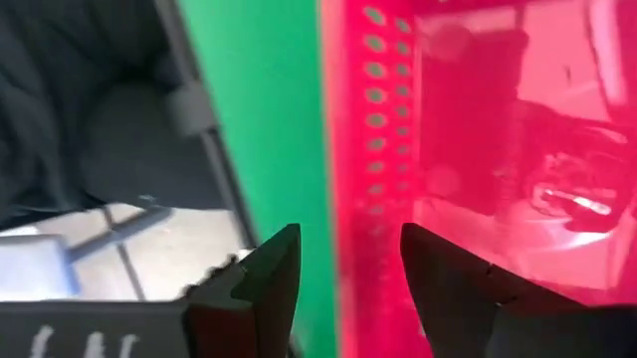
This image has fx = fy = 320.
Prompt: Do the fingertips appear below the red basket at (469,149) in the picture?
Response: yes

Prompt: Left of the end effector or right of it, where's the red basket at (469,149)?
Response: right

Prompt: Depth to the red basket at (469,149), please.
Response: 13.1 cm

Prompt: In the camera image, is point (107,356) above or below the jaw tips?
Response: below

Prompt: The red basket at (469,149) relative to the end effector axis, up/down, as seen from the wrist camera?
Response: up by 2.1 cm

